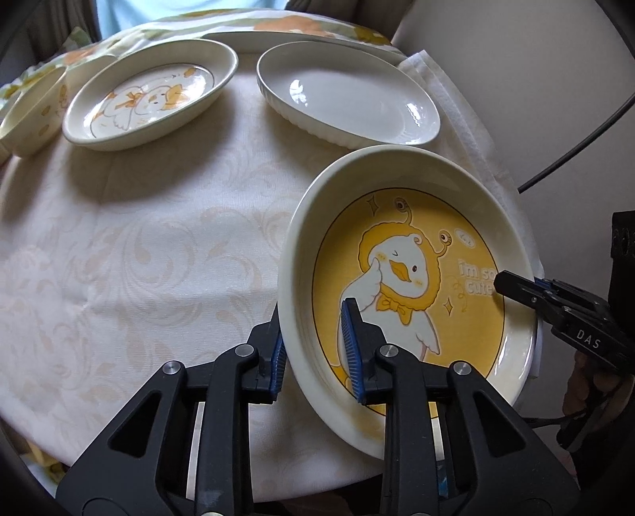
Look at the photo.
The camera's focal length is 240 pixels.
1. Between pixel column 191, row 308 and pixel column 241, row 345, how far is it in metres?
Best guess: 0.057 m.
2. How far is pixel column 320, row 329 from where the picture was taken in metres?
Pixel column 320, row 329 sits about 0.116 m away.
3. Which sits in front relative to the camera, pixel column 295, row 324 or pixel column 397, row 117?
Pixel column 295, row 324 is in front.
